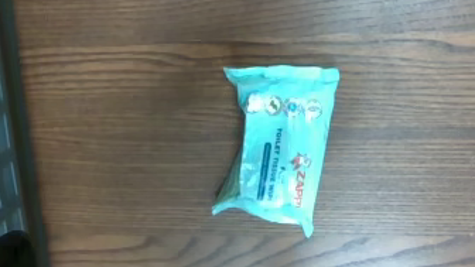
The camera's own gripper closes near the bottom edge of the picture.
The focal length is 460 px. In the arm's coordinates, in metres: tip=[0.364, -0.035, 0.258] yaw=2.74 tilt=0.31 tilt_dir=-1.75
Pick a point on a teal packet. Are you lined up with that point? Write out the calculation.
Teal packet: pixel (286, 93)
Spot straight below the gripper: (294, 88)
Offset right in the picture ≈ -0.006 m
Offset up in the picture ≈ -0.004 m
Picture right, in the arm's axes = (cos(yaw), sin(yaw)) = (cos(2.74), sin(2.74)) = (-0.920, 0.391)
Picture up, in the arm's axes = (-sin(yaw), cos(yaw)) = (-0.391, -0.920)
Move = offset right × picture right + offset up × picture up = -0.006 × (-0.920, 0.391) + (-0.004) × (-0.391, -0.920) = (0.007, 0.001) m
Target = tip + move = (0.364, -0.035) + (0.007, 0.001) = (0.371, -0.034) m
Distance to move = √(0.007² + 0.001²) = 0.007 m
Lined up (within 0.02 m)? 0.007 < 0.02, so yes
